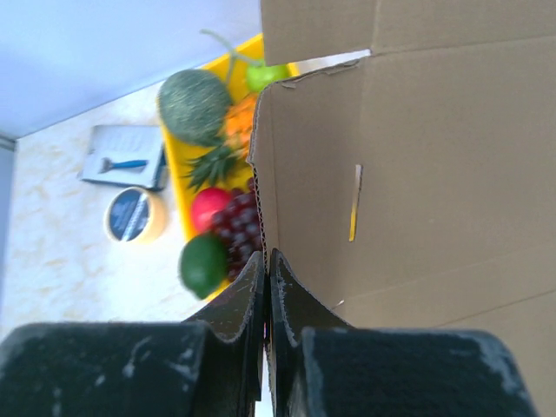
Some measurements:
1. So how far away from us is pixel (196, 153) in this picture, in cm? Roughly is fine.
59 centimetres, roughly.
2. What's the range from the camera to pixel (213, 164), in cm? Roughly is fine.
The depth is 52 centimetres.
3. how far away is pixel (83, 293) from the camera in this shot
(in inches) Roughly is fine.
Roughly 25 inches from the viewpoint.
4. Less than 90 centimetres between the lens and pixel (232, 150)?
yes
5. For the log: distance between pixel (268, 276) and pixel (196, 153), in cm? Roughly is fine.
approx 51 centimetres
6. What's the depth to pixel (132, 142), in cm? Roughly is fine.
63 centimetres.
